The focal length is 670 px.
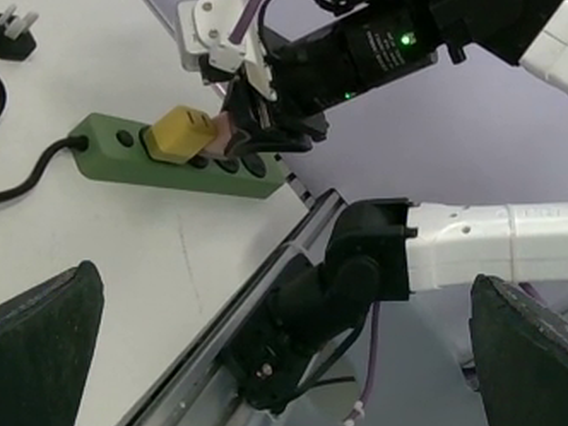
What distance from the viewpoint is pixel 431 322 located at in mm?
871

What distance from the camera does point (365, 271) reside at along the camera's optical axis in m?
0.510

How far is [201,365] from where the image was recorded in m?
0.504

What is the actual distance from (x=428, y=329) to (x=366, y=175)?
0.695 ft

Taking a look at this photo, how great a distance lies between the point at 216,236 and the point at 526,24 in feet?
1.067

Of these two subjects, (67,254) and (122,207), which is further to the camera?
(122,207)

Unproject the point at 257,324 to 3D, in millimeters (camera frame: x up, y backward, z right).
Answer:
(-93, -565, -22)

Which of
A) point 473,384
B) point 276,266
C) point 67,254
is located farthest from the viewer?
point 473,384

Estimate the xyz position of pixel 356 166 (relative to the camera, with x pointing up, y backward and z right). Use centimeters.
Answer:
(5.9, -84.8, 9.3)

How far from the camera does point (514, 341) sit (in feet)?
0.379

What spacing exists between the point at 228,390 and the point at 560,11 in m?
0.355

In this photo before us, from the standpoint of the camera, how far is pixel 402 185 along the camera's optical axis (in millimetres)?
836

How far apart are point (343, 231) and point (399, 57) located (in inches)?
5.77

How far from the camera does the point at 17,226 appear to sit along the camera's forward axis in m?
0.451

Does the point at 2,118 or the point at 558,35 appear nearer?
the point at 558,35

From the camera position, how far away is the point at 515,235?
48.8 cm

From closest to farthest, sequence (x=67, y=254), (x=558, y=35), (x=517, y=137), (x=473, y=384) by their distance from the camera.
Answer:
(x=558, y=35) < (x=67, y=254) < (x=517, y=137) < (x=473, y=384)

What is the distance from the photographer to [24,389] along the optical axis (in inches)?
4.43

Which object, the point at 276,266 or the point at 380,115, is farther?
the point at 380,115

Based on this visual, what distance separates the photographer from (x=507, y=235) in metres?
0.490

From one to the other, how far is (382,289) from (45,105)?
12.03 inches

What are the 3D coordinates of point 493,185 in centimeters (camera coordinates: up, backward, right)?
(3.3, -79.8, 25.3)

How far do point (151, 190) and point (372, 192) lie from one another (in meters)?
0.354
